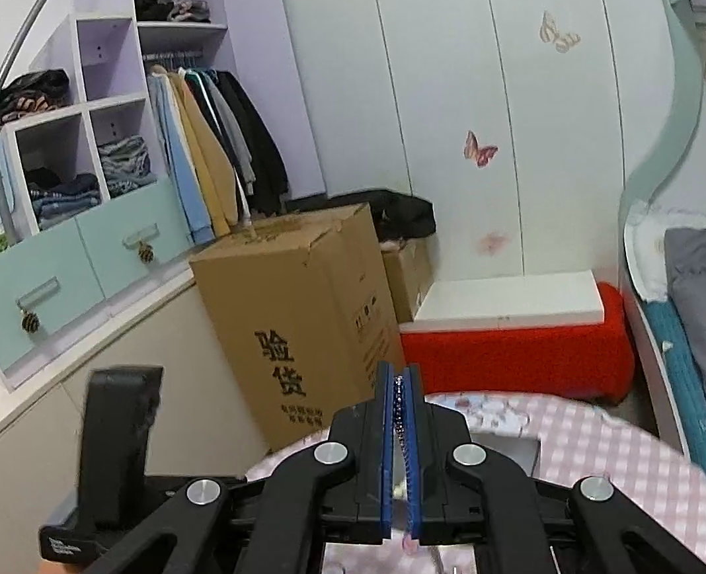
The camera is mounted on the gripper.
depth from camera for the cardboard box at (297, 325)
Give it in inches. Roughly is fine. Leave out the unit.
40
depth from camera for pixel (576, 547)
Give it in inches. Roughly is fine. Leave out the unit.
2
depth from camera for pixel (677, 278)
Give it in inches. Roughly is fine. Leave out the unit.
35
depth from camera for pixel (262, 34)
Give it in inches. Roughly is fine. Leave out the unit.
52
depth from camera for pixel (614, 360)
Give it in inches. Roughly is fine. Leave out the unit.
42
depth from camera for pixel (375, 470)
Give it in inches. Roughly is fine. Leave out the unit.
3
